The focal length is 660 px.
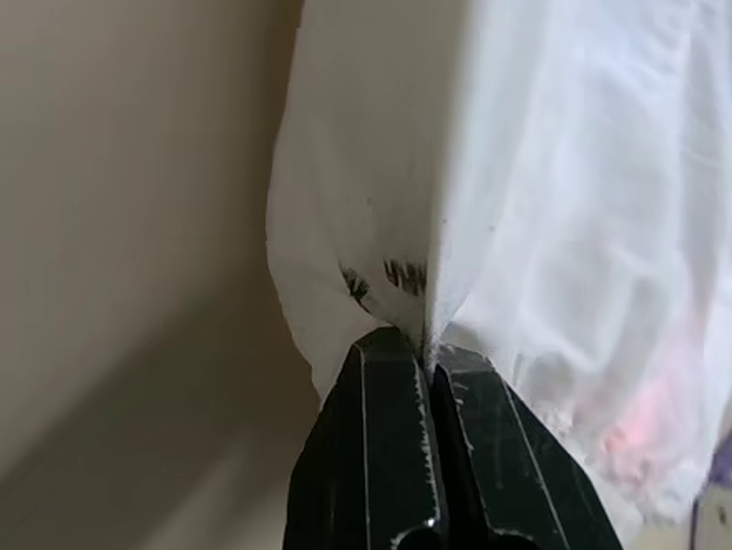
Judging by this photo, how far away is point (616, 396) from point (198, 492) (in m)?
0.096

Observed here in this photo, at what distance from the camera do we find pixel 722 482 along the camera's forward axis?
438mm

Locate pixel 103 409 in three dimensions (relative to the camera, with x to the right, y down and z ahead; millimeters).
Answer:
(-37, 19, 92)

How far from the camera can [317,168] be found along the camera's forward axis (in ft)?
0.307

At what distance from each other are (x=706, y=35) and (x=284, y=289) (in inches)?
5.66

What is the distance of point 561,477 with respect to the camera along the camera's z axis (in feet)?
0.206

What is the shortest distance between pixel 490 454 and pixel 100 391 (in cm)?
5.6

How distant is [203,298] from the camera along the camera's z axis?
0.102 meters

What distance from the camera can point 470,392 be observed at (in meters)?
0.071

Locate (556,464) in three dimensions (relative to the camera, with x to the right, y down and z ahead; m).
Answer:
(0.019, 0.019, 0.064)

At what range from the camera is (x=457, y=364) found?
7.6cm

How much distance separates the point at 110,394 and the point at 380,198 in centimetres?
4.7

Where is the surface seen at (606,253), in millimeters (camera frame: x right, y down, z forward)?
(51, -4, 141)

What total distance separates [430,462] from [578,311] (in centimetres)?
8.1

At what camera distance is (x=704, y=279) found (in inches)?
7.08

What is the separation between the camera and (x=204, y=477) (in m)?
0.108

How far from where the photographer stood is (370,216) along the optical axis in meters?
0.088
